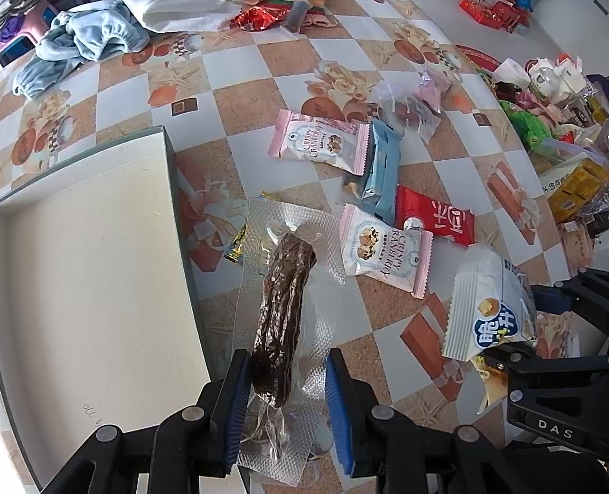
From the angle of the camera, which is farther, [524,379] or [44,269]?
[44,269]

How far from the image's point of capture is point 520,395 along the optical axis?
0.323ft

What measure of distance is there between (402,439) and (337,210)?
19.2cm

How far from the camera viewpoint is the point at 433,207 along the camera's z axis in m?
0.240

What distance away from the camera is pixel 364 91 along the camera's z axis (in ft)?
0.916

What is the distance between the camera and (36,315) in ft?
0.556

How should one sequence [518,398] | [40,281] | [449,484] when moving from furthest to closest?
1. [40,281]
2. [518,398]
3. [449,484]

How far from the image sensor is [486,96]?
31.4cm

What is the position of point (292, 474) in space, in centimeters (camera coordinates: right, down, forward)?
(-0.4, 11.6, 11.7)

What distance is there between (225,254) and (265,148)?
3.91 inches

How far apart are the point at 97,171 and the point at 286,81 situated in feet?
0.662

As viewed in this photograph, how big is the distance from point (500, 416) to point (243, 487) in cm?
26.6

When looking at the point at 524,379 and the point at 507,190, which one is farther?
the point at 507,190

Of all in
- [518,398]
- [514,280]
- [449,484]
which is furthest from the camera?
[514,280]

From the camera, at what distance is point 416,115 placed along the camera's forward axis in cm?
25.6

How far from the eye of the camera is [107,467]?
0.135ft

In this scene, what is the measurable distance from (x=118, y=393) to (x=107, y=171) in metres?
0.190

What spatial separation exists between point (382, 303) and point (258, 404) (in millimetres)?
146

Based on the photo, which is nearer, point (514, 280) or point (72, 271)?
point (514, 280)

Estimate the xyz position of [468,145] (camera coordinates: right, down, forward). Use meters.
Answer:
(0.191, -0.124, 0.288)

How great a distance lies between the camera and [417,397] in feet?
0.698

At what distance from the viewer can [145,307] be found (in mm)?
192

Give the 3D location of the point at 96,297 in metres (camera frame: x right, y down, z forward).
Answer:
(-0.165, 0.035, 0.186)
